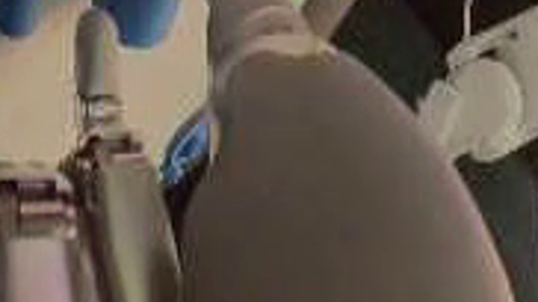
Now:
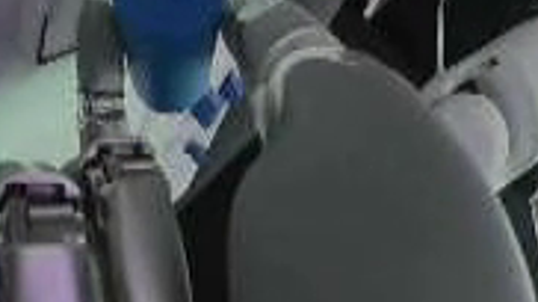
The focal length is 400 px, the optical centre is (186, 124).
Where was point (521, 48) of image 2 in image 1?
out of view
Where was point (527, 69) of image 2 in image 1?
out of view
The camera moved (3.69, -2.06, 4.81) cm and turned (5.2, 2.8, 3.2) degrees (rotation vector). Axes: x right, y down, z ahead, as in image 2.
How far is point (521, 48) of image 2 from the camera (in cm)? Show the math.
Match in image 1: out of view, so can't triangulate
Estimated depth ≈ 32.3 cm
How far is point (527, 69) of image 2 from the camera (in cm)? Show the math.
Match in image 1: out of view, so can't triangulate
Estimated depth ≈ 31.2 cm
